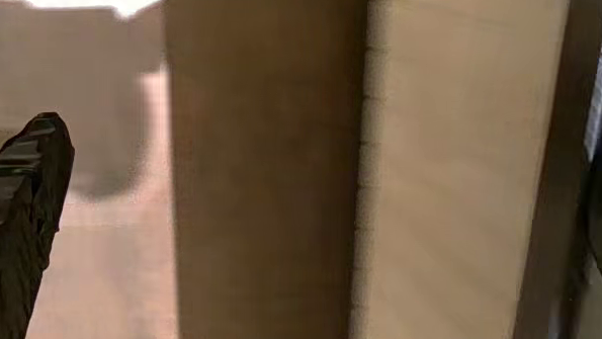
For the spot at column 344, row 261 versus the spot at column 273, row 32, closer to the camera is the spot at column 273, row 32.
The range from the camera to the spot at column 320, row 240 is 43.2 centimetres.
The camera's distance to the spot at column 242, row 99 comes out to 38.2 centimetres.
